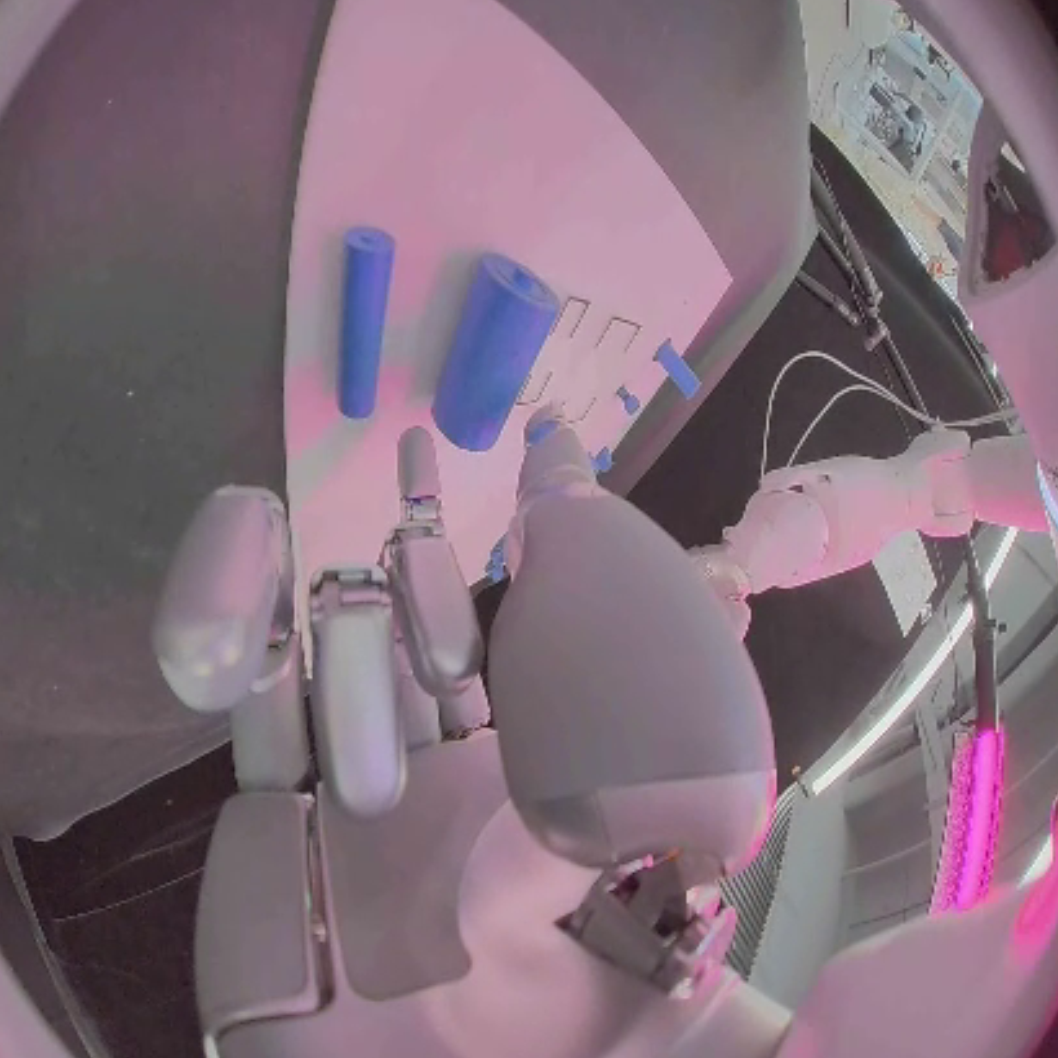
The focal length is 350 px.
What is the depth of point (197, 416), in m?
0.085
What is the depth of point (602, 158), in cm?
10.5
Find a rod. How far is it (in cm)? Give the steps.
Location: (365, 316)
Opposite edges: (358, 417), (370, 229)
Apparent size = sqrt((370 - 358)^2 + (417 - 229)^2) = 188 px
Actual size ≈ 4.9 cm
Depth = focal length * actual size / apparent size = 350 * 4.9 / 188 = 9.1 cm
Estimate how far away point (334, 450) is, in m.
0.135
